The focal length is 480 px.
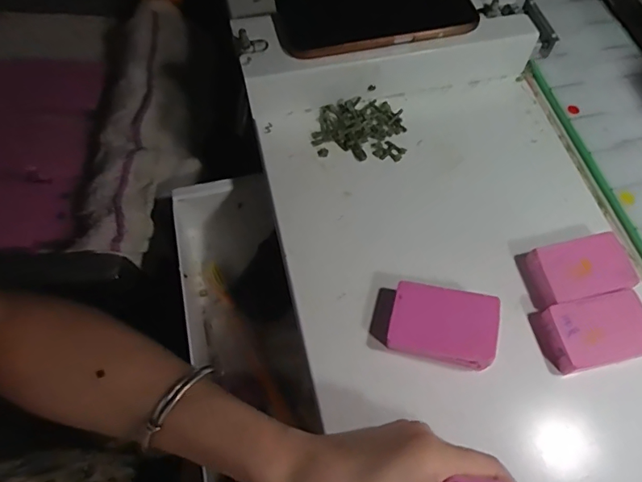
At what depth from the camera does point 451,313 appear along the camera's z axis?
30.0 cm

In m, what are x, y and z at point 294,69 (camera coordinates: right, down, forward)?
(-0.019, -0.134, 0.377)

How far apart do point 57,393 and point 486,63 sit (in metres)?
0.405

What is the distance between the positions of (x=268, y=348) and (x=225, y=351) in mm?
39

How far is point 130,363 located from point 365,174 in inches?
8.40

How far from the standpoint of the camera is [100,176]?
45.6 cm

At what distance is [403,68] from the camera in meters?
0.399

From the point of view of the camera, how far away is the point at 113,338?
0.988 ft

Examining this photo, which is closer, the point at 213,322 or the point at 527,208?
the point at 527,208

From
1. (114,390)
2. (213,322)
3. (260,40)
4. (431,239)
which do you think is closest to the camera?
(114,390)

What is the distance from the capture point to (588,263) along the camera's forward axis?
32.0cm

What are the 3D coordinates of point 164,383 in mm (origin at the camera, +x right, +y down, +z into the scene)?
(-88, 82, 287)

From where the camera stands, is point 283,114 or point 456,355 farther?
point 283,114

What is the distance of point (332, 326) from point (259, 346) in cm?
12.2

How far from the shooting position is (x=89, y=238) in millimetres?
427

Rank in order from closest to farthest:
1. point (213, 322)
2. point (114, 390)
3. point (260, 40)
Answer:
1. point (114, 390)
2. point (260, 40)
3. point (213, 322)

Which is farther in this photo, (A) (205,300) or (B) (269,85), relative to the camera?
(A) (205,300)

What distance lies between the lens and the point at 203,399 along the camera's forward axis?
0.272 m

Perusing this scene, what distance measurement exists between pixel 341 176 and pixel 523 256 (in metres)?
0.154

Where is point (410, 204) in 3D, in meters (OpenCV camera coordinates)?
(0.070, -0.029, 0.368)

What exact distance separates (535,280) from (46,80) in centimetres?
55.6

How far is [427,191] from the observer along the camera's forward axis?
374 millimetres

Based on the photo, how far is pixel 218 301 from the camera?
452 millimetres
